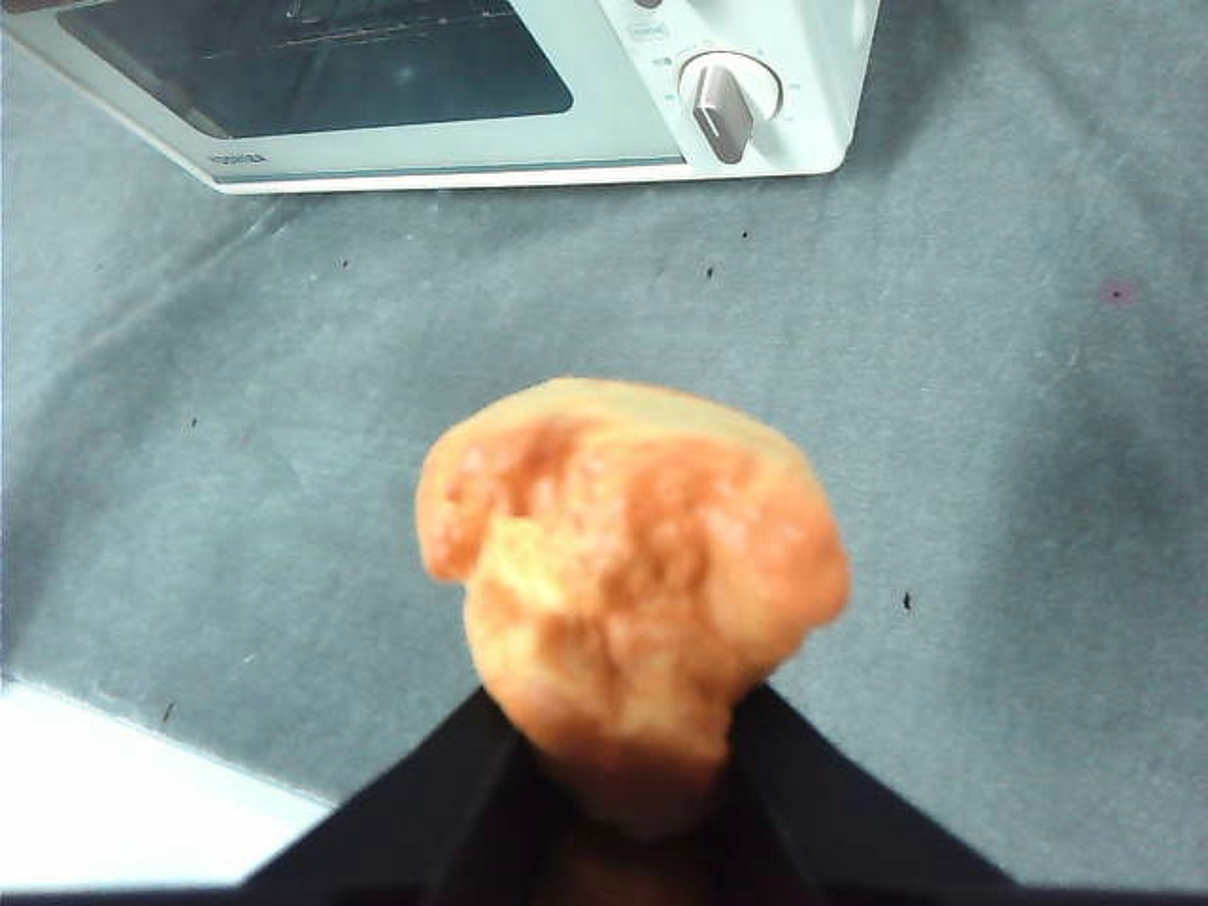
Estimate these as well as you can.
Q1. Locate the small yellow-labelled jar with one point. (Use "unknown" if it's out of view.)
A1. unknown

Q2. I'm wondering whether the golden-brown bread at (633, 576) is less wide than 80 millimeters. Return a boolean. (Use "unknown" if it's out of view.)
A2. True

